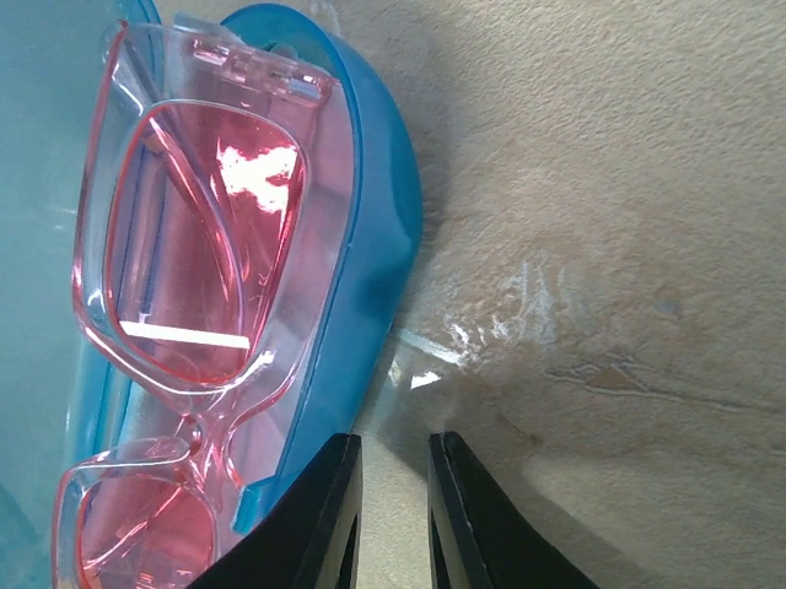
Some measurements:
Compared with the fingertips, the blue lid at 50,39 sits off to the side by 117 millimeters to the left.
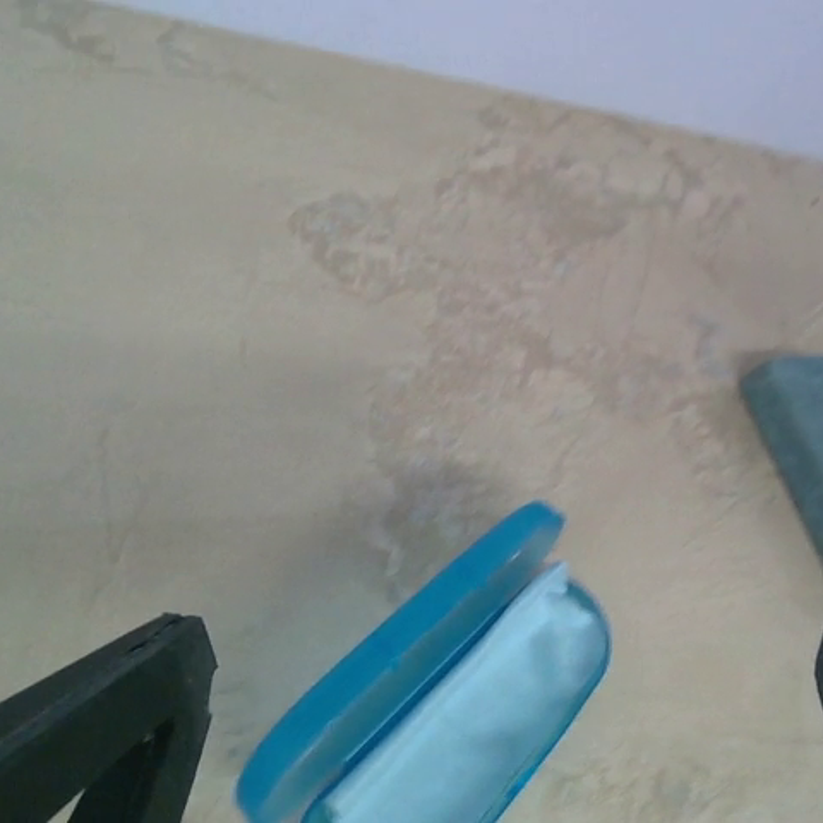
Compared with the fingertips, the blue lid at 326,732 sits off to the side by 58 millimeters to the left.
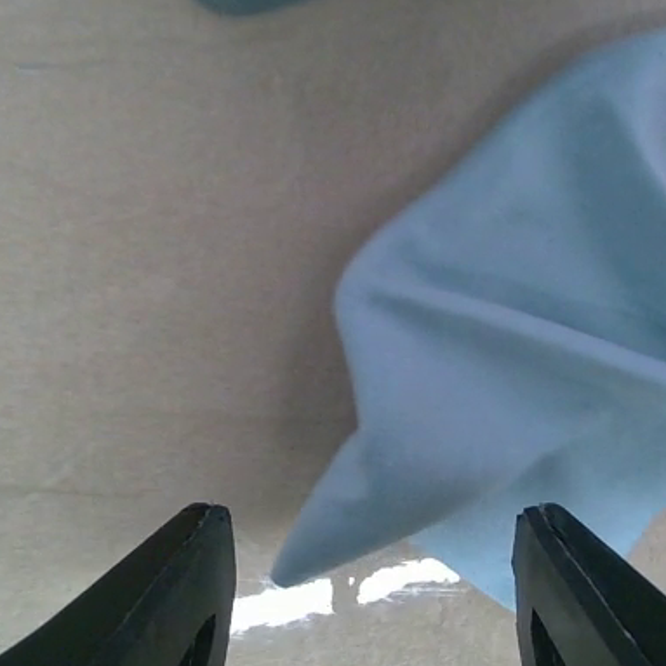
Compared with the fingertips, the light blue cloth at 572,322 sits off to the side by 31 millimeters to the right.
